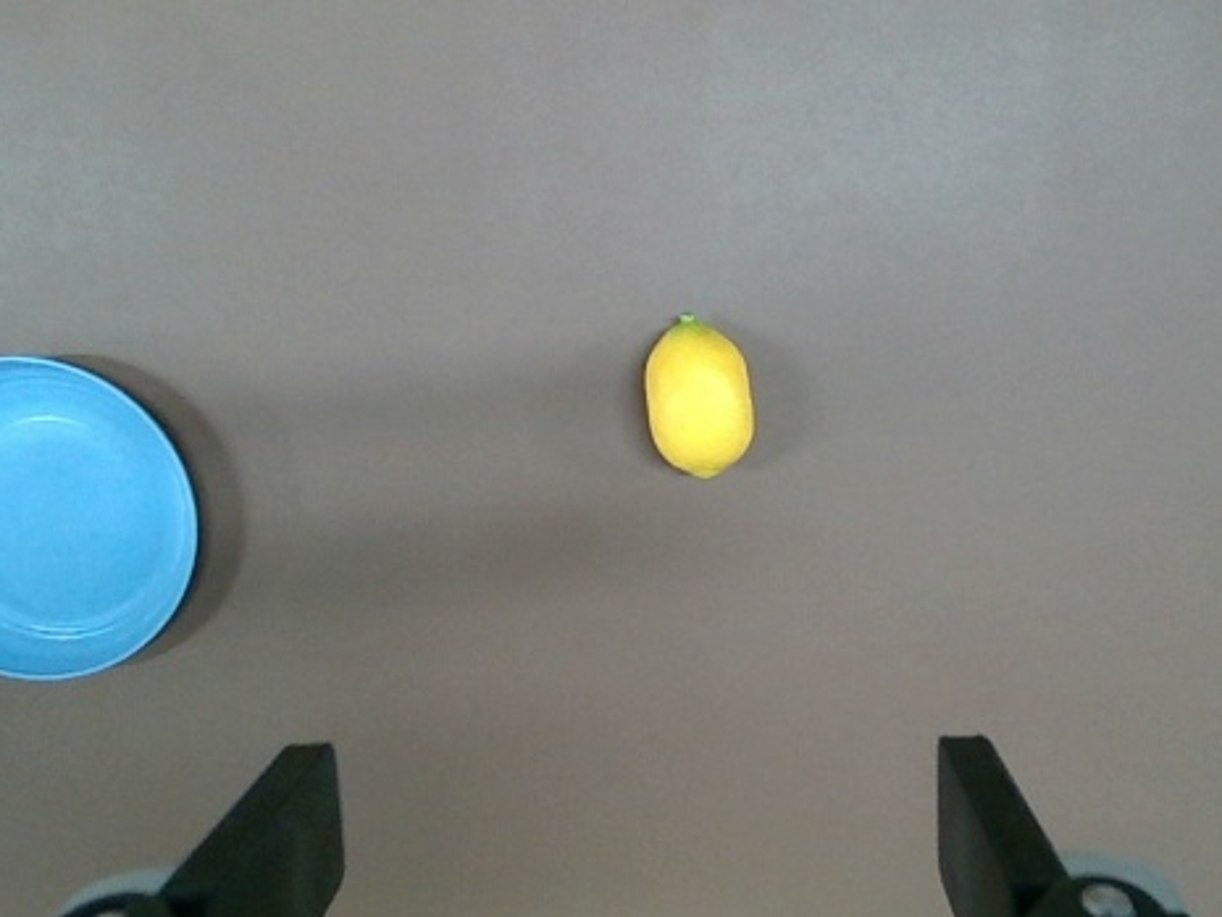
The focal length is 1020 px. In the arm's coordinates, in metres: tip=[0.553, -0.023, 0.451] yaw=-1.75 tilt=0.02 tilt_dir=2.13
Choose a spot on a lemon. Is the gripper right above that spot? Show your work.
Lemon: at (697, 398)
Spot straight below the gripper: (693, 397)
Gap right in the image ≈ 0.002 m
Gap up in the image ≈ -0.001 m
Image right, in the arm's axes = (cos(yaw), sin(yaw)) = (cos(-1.75), sin(-1.75)) = (-0.178, -0.984)
Image up, in the arm's axes = (-sin(yaw), cos(yaw)) = (0.984, -0.178)
Move = gap right × image right + gap up × image up = 0.002 × (-0.178, -0.984) + (-0.001) × (0.984, -0.178) = (-0.001, -0.002) m
New position = tip + move = (0.553, -0.023) + (-0.001, -0.002) = (0.552, -0.025) m
Distance to move = √((-0.001)² + (-0.002)²) = 0.002 m
Lined up (within 0.02 m)? 0.002 < 0.02, so yes
